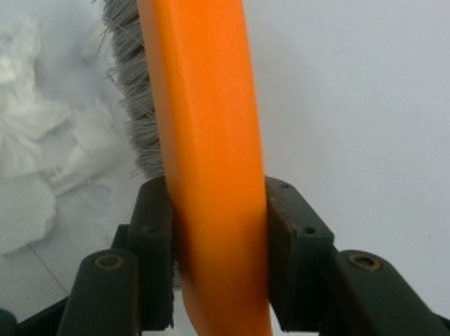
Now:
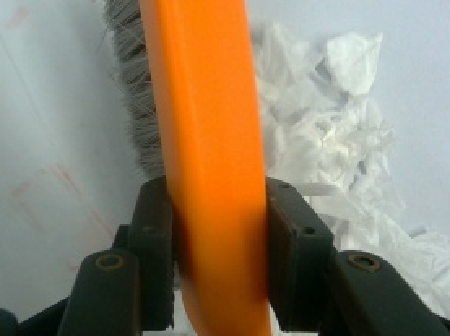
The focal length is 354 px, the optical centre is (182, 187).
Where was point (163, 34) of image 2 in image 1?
moved
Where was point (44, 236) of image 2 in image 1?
out of view
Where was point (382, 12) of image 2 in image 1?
out of view
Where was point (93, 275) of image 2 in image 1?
on the gripper
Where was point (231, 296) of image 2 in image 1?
moved
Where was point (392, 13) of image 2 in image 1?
out of view
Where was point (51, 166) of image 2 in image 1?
out of view
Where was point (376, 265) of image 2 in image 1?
on the gripper
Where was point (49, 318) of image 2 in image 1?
on the gripper
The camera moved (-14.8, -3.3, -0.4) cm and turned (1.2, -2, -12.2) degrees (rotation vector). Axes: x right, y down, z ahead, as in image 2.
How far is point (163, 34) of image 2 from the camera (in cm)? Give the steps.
In image 1: it moved, so can't triangulate
Depth by eye ≈ 7.8 cm
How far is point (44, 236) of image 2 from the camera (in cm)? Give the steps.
In image 1: out of view, so can't triangulate
Depth by eye ≈ 15.4 cm
